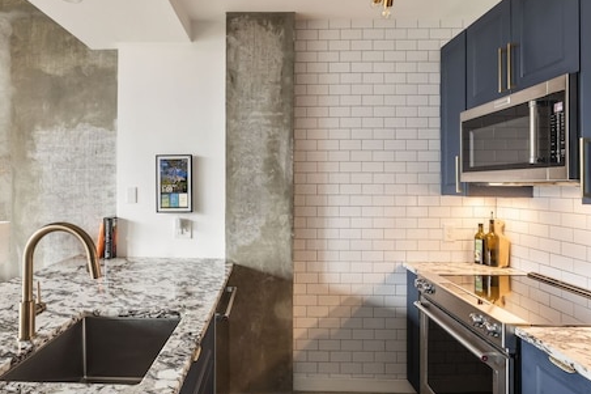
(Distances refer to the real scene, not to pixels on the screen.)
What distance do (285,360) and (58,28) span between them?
2.82 metres

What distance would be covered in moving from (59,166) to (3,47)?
37.2 inches

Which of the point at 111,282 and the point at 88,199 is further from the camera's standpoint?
the point at 88,199

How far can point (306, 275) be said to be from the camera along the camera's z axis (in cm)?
274

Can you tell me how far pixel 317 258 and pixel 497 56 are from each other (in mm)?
1601

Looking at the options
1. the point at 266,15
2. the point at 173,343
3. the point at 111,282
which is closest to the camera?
the point at 173,343

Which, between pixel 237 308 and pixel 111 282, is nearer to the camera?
pixel 111 282

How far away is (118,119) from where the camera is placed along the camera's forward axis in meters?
2.58

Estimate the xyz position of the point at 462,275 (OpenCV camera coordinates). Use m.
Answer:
(0.95, 0.45, 2.33)

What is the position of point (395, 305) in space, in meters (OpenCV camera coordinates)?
(0.69, 0.76, 2.78)

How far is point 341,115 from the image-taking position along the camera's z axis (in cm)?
273

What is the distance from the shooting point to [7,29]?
8.41 feet

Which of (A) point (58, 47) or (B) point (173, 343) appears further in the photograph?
(A) point (58, 47)

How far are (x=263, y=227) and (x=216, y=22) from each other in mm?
1429

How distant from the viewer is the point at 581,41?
153 centimetres

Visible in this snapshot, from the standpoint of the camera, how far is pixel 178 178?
2.55m

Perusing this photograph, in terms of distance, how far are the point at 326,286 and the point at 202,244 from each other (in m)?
0.92

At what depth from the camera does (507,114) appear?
190 cm

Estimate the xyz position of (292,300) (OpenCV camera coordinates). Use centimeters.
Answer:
(-3, 69, 261)

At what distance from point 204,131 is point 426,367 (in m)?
2.01

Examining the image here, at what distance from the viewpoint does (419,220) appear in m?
2.76

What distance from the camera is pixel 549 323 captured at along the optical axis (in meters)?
1.55

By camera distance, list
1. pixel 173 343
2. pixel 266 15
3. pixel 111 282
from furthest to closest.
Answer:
pixel 266 15
pixel 111 282
pixel 173 343
